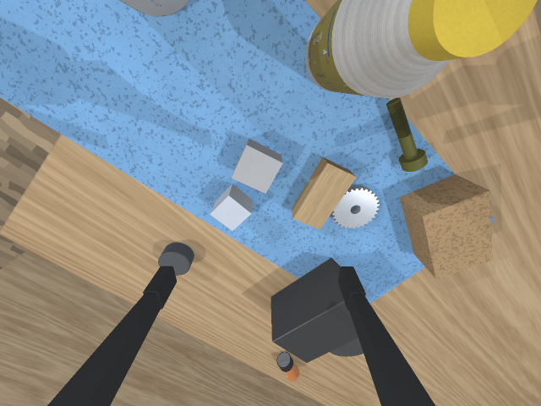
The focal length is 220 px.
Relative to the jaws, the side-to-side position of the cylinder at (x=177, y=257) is 11cm to the left.
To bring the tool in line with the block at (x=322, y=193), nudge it right.
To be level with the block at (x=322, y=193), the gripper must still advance 12cm.
